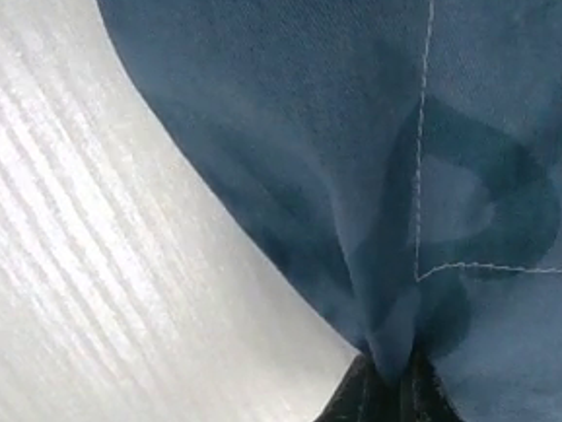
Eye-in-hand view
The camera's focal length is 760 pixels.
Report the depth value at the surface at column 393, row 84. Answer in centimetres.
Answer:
11.7
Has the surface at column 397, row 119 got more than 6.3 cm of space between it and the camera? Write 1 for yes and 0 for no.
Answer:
1
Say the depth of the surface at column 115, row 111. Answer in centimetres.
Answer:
12.4
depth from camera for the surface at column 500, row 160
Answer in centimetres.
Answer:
12.1
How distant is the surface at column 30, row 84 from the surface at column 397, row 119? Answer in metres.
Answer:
0.056
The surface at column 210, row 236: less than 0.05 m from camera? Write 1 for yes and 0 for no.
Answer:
0
